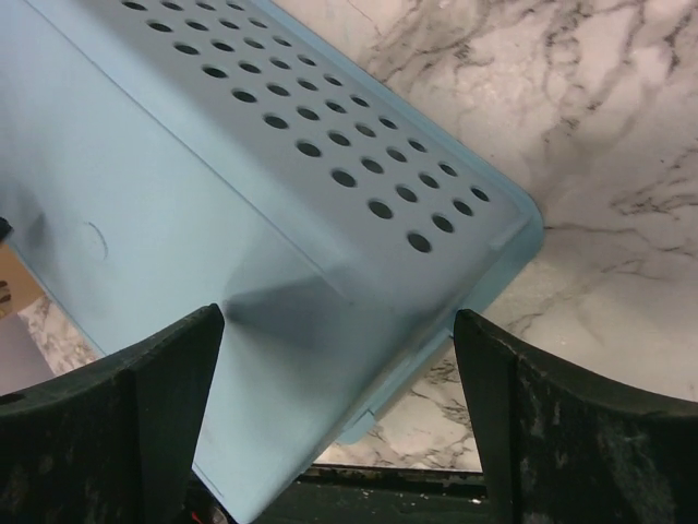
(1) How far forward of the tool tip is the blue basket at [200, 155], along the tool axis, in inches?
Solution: Roughly 1.1 inches.
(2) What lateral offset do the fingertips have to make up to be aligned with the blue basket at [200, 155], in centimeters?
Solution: Left: 4.0 centimeters.
